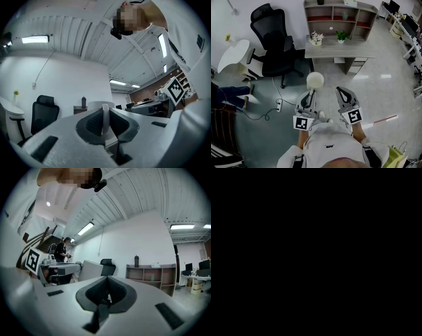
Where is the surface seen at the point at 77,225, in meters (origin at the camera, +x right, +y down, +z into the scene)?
(-1.478, -1.357, 2.165)

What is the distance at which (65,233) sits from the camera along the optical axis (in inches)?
99.69

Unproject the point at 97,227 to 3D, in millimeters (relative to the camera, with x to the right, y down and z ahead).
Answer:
(-400, -1179, 2200)

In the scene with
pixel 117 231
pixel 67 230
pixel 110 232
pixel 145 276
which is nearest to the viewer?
pixel 145 276

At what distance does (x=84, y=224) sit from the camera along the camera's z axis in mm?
2137

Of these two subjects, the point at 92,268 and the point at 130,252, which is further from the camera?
the point at 130,252

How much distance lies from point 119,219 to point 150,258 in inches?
62.63

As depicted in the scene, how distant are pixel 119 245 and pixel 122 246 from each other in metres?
0.094

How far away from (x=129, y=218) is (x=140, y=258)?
1.263 meters

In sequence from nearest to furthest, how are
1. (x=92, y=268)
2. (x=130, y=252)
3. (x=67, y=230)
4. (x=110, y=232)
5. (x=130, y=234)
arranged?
(x=92, y=268), (x=130, y=252), (x=130, y=234), (x=110, y=232), (x=67, y=230)

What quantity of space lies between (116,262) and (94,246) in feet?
3.988

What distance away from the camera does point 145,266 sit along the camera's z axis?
75.3 centimetres

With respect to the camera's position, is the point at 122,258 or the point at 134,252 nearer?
the point at 134,252

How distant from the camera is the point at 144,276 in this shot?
0.701m

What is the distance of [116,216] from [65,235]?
3.470 metres

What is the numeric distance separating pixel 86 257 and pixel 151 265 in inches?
87.97

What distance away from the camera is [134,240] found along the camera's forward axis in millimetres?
1046

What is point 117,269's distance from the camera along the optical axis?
1.114 m

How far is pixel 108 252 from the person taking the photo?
1440 millimetres

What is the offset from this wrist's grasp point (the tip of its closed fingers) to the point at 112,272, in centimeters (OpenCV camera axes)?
(14.1, 41.1, 94.0)

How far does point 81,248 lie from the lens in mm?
3009

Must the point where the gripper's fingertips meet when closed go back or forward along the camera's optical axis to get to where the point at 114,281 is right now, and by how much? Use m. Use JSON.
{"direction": "back", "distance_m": 0.026}

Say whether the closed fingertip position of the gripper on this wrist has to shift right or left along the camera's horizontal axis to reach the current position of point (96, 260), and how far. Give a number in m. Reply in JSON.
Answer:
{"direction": "left", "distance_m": 0.328}

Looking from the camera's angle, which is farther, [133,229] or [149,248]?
[133,229]

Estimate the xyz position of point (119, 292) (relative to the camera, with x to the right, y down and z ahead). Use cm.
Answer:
(2.2, 6.6, 6.6)

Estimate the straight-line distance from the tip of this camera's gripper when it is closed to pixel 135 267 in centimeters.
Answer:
89.9

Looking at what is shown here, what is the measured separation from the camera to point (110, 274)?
104.7cm
